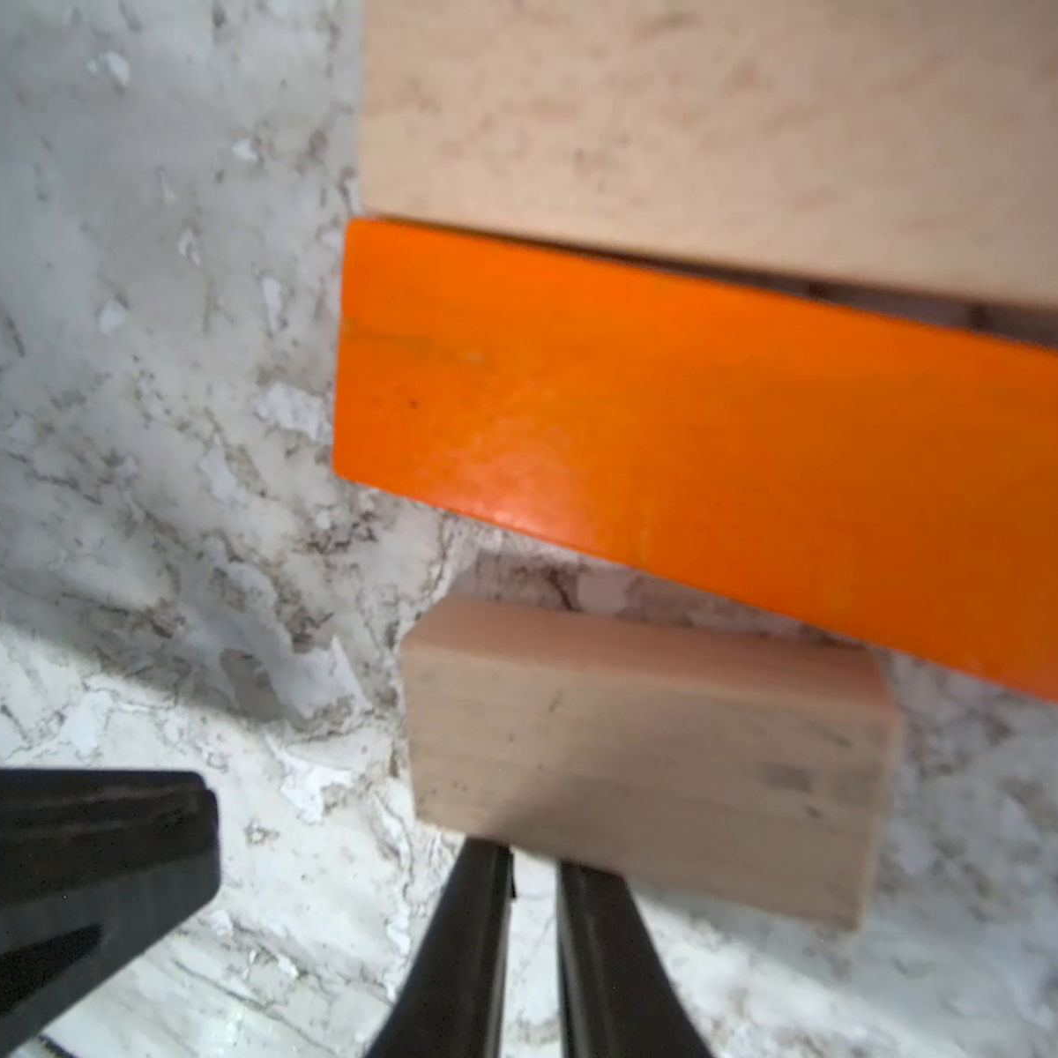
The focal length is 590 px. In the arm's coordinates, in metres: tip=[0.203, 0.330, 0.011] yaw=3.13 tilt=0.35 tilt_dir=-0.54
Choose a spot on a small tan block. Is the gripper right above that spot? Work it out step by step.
Small tan block: at (646, 761)
Where the gripper would land: (530, 840)
Offset right in the picture ≈ 0.019 m
Offset up in the picture ≈ 0.029 m
Picture right, in the arm's axes = (cos(yaw), sin(yaw)) = (cos(3.13), sin(3.13)) = (-1.000, 0.012)
Picture up, in the arm's axes = (-sin(yaw), cos(yaw)) = (-0.012, -1.000)
Move = offset right × picture right + offset up × picture up = 0.019 × (-1.000, 0.012) + 0.029 × (-0.012, -1.000) = (-0.019, -0.029) m
Target = tip + move = (0.203, 0.330) + (-0.019, -0.029) = (0.184, 0.301) m
Distance to move = √((-0.019)² + (-0.029)²) = 0.035 m
Lined up (within 0.02 m)? 0.035 ≥ 0.02, so no
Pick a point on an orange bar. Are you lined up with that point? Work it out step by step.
Orange bar: at (765, 478)
Where the gripper would land: (530, 840)
Offset right in the picture ≈ 0.028 m
Offset up in the picture ≈ 0.063 m
Picture right, in the arm's axes = (cos(yaw), sin(yaw)) = (cos(3.13), sin(3.13)) = (-1.000, 0.012)
Picture up, in the arm's axes = (-sin(yaw), cos(yaw)) = (-0.012, -1.000)
Move = offset right × picture right + offset up × picture up = 0.028 × (-1.000, 0.012) + 0.063 × (-0.012, -1.000) = (-0.029, -0.063) m
Target = tip + move = (0.203, 0.330) + (-0.029, -0.063) = (0.174, 0.267) m
Distance to move = √((-0.029)² + (-0.063)²) = 0.069 m
Lined up (within 0.02 m)? 0.069 ≥ 0.02, so no
